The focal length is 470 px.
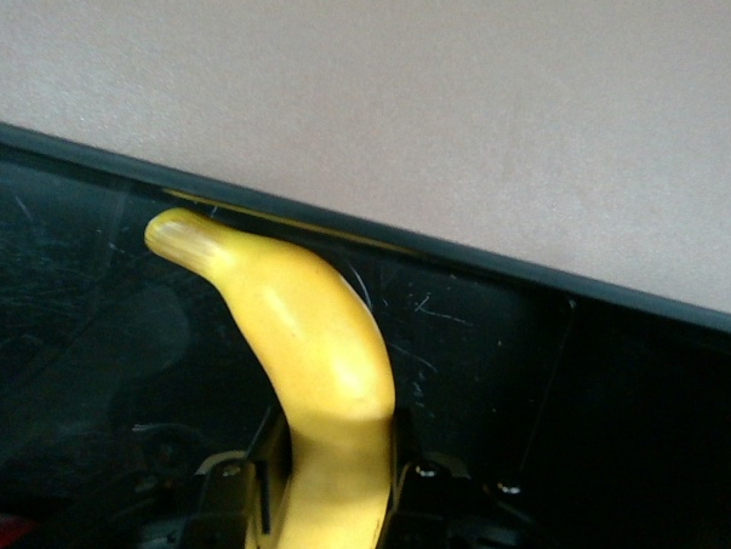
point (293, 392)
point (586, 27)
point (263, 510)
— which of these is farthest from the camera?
point (586, 27)

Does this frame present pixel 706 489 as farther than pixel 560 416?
No

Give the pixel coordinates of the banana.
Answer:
[312,342]

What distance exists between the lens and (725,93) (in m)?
0.187

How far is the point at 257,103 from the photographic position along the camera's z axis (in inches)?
7.12

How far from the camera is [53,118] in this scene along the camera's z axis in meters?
0.179

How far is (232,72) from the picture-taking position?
0.179m

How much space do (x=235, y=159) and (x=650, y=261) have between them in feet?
0.575

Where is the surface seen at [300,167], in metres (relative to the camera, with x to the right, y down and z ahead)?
(-0.026, -0.042, 0.185)

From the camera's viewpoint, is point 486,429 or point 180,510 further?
point 486,429

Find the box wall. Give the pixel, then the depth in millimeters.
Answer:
(487, 264), 181 millimeters

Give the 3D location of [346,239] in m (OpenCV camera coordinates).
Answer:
(-0.008, -0.014, 0.186)

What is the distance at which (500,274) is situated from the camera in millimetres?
186

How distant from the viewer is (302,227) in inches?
7.25

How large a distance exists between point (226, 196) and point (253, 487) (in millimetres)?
101

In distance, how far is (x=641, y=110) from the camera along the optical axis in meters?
0.186

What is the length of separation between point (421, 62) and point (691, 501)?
17.1cm

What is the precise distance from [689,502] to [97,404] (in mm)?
213

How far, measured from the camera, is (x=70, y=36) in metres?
0.175
